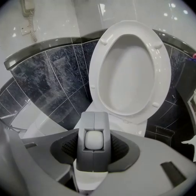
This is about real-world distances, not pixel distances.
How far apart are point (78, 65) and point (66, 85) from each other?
21.1cm

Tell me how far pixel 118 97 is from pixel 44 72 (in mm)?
466

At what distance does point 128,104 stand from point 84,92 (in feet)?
1.689

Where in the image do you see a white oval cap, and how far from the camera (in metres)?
(94, 140), 0.066 metres

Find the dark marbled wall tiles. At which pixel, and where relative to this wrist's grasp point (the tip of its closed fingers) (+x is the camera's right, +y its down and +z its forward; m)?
(56,76), offset (-0.278, -0.210, 0.236)

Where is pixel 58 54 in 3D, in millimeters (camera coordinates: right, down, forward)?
(-267, -300, 291)

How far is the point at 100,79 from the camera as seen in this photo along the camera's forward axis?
247 mm

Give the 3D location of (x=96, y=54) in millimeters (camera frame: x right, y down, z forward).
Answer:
(-4, -181, 211)

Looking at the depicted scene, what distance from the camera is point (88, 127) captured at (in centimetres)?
7.2

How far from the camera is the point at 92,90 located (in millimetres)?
311

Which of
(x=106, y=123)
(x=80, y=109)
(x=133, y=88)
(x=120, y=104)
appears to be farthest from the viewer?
(x=80, y=109)

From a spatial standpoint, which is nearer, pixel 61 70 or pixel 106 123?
pixel 106 123

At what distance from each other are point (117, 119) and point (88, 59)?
1.857 ft

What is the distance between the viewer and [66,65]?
0.374 m

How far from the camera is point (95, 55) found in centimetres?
21.5

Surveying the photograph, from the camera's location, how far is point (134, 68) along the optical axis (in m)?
0.198

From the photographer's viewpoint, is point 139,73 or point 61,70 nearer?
point 139,73

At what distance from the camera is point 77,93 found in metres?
0.573

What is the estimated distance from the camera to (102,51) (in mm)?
189
